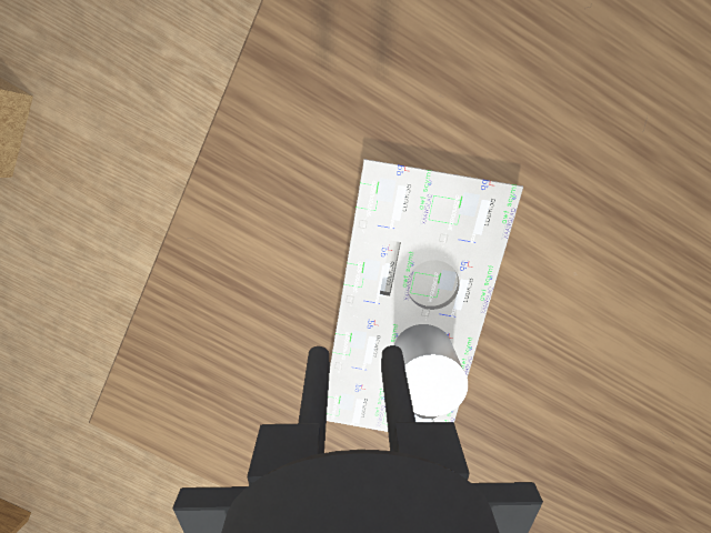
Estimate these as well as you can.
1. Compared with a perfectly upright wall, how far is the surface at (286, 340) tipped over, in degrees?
90
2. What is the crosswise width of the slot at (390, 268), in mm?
8
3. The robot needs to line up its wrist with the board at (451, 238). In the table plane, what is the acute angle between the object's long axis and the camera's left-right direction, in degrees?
81
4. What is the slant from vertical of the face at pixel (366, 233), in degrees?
90
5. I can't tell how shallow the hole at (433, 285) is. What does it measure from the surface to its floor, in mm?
7
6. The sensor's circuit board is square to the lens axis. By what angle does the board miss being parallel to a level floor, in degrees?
16
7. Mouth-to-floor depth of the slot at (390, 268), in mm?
8
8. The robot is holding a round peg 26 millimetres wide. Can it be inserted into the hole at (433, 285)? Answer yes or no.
Yes.
